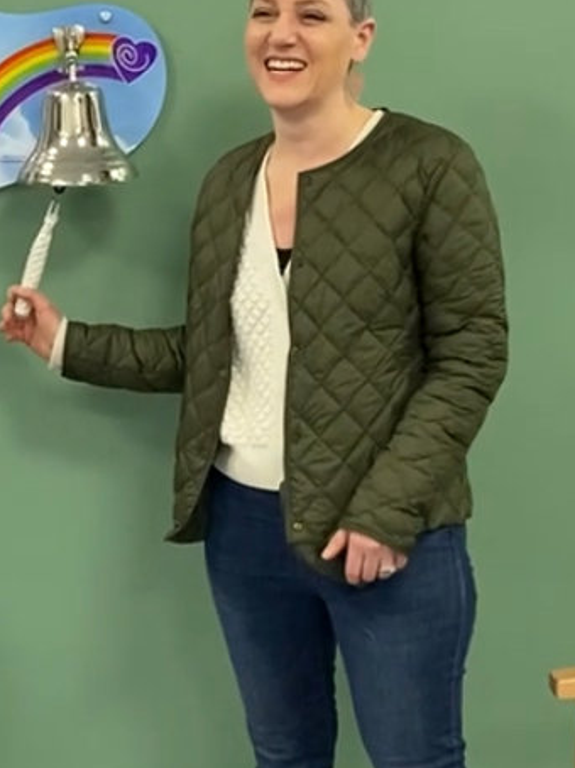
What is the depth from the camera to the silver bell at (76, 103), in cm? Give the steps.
Opposite edges: (80, 26), (40, 188)
Physical size parallel to the image plane: about 20.6 cm
Size in the image = sqrt((80 - 40)^2 + (188 - 26)^2) = 167 px
Focal length: about 1720 px
Distance from the camera = focal length * physical size / size in the image = 1720 * 20.6 / 167 = 212.2 cm
